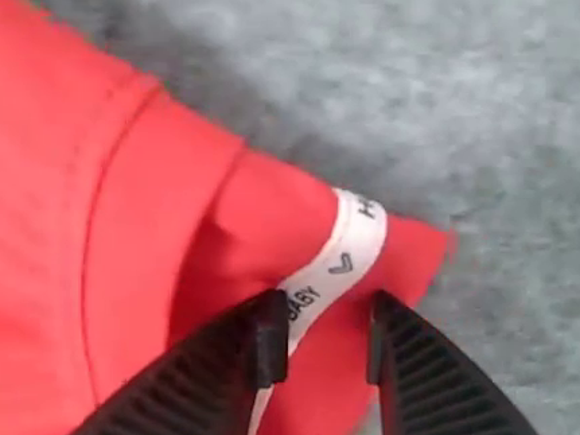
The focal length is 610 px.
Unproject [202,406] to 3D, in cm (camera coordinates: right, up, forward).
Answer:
(-1.3, -2.9, 9.5)

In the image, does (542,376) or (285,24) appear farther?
(542,376)

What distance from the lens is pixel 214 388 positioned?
0.10 meters

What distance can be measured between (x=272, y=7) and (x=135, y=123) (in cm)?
3.1

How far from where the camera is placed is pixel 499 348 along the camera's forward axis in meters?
0.13

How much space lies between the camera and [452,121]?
0.11 m

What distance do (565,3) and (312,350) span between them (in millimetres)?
79

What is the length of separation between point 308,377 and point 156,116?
59mm

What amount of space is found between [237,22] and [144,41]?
0.054ft

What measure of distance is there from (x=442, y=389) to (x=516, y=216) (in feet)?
0.13

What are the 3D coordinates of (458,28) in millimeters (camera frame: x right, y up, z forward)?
(29, 33, 104)

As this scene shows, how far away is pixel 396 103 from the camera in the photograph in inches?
4.29

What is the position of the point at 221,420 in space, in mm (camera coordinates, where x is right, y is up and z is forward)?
(-10, -31, 93)

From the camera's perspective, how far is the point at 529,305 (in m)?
0.12

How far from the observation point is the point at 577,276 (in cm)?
11.9

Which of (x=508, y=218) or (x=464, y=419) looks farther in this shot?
(x=508, y=218)

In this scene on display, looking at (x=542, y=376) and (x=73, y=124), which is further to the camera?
(x=542, y=376)

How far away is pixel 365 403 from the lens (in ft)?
0.41

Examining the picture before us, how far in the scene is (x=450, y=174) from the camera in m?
0.11

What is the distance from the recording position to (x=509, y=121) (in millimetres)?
109

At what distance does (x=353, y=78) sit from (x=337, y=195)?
0.02m
